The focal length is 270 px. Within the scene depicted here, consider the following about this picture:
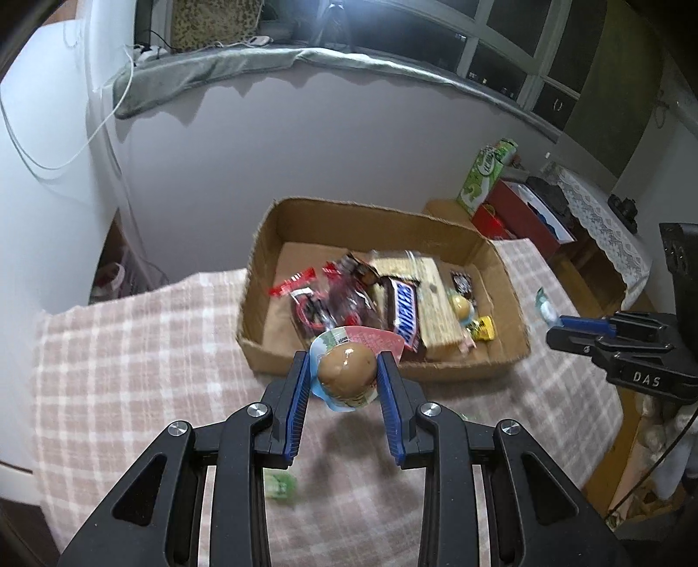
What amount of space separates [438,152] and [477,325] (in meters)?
0.666

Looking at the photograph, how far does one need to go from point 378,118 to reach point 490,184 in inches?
18.33

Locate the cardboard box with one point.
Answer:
(278, 349)

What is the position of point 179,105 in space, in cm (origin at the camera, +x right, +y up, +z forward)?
(-34.6, 38.8, 38.4)

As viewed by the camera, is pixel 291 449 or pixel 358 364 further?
pixel 358 364

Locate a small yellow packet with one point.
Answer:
(482, 327)

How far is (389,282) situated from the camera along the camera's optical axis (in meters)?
0.228

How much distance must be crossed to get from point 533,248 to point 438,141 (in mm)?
465

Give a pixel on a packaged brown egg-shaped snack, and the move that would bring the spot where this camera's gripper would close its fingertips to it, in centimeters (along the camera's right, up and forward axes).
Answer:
(346, 370), offset (0.1, 0.0, -1.8)

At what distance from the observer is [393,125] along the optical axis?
23.96 inches

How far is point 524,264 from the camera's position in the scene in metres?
0.387

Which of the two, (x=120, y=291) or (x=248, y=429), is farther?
(x=120, y=291)

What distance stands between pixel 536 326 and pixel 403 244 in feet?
0.757

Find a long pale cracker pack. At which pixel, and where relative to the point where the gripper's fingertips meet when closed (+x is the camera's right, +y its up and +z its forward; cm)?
(432, 301), offset (8.6, 2.3, 11.9)

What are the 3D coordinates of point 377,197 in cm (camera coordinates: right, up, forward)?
(10.6, 29.1, 80.8)

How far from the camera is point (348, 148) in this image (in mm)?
631

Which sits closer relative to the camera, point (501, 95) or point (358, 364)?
point (358, 364)

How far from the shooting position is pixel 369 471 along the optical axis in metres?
0.185

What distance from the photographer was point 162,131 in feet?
1.349

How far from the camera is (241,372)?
217 millimetres

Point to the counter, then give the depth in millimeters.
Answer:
(131,370), 188 millimeters

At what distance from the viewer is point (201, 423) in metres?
0.183
